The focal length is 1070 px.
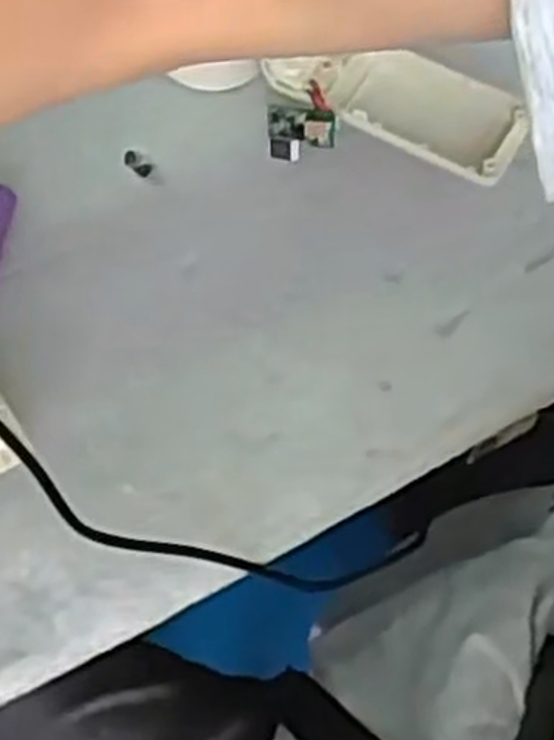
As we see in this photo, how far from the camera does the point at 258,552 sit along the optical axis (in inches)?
14.60

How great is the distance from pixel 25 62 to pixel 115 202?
0.658 ft

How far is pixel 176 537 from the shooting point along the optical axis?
36.9 cm

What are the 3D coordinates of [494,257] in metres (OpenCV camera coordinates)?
(0.083, -0.045, 0.423)

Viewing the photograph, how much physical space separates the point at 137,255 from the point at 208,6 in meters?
0.196

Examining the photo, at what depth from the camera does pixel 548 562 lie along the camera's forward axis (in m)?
0.466

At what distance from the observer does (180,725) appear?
1.789 ft

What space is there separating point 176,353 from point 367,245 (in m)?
0.088

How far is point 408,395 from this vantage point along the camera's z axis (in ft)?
1.301

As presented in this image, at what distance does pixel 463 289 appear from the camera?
41.7 cm

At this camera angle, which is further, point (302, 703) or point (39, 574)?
point (302, 703)

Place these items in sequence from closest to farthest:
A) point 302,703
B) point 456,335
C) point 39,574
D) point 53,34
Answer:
point 53,34 < point 39,574 < point 456,335 < point 302,703

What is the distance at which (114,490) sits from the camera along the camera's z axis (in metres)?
0.373

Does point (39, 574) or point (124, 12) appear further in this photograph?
point (39, 574)

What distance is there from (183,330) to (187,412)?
3.5 cm

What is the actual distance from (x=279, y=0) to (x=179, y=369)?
0.188 meters

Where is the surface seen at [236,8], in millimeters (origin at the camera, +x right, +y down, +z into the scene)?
(-9, -82, 235)

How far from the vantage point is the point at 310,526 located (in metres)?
0.378

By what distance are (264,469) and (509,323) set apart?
10.8 cm

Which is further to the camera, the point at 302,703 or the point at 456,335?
the point at 302,703

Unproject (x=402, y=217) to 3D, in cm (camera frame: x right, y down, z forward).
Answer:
(5.0, -6.1, 42.9)

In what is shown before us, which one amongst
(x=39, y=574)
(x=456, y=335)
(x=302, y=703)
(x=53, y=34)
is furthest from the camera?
(x=302, y=703)

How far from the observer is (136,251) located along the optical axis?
425mm
